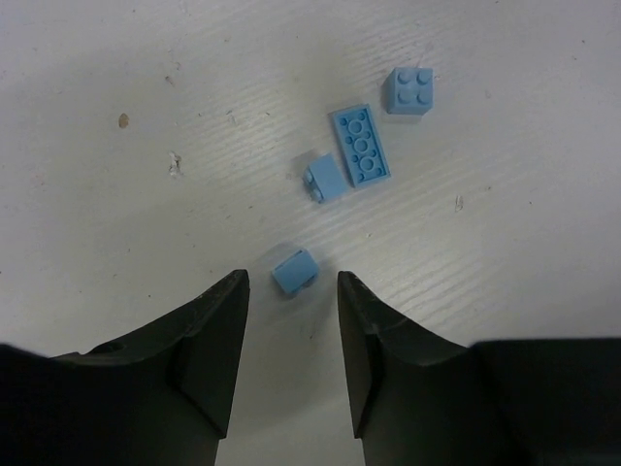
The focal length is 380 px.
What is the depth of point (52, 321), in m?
0.149
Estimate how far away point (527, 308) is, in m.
0.168
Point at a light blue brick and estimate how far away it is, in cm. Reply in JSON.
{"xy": [354, 126], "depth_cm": 15.8}
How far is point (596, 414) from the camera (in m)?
0.031
